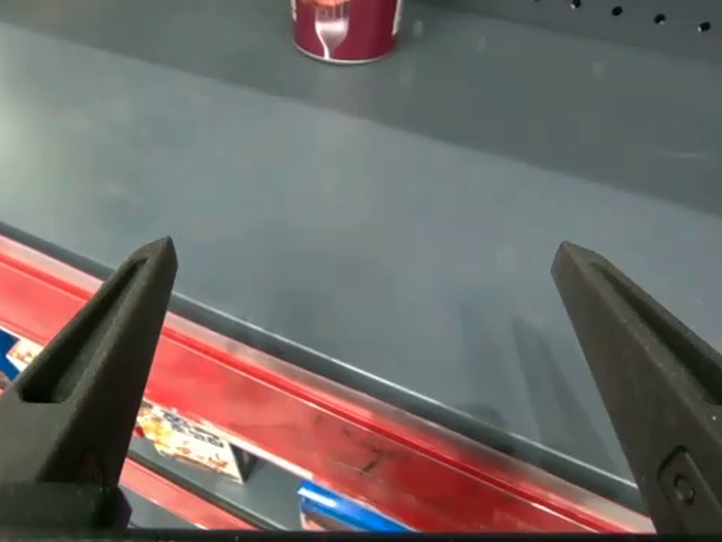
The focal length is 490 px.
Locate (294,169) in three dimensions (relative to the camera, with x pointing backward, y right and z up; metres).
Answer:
(-0.217, -0.030, 0.045)

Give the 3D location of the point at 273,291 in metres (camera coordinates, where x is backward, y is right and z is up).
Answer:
(-0.176, -0.032, -0.007)

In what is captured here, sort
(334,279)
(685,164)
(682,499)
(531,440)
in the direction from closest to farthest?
(682,499), (531,440), (334,279), (685,164)

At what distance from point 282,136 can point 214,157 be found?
0.03m

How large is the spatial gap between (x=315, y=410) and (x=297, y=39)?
224 mm

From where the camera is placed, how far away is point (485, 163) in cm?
22.5

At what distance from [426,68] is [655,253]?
0.502ft

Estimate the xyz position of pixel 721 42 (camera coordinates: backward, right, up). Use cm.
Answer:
(-31.0, 21.8, 13.9)

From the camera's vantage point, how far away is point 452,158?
0.741 feet

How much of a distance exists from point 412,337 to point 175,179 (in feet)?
0.40

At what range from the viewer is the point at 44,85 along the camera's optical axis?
9.65 inches

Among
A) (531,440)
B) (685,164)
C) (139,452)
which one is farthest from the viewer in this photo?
(139,452)

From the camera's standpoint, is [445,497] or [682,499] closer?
[682,499]

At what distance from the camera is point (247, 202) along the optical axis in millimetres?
202

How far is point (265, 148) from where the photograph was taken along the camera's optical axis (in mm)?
225

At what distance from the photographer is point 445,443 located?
15.0 cm

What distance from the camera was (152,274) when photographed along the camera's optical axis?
0.340 feet

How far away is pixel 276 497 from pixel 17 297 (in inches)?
14.48

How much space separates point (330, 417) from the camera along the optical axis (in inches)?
6.21

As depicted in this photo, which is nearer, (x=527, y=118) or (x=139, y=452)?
(x=527, y=118)

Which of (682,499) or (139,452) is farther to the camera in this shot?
(139,452)

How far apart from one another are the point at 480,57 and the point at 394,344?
197mm

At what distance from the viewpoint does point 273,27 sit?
29.8 cm
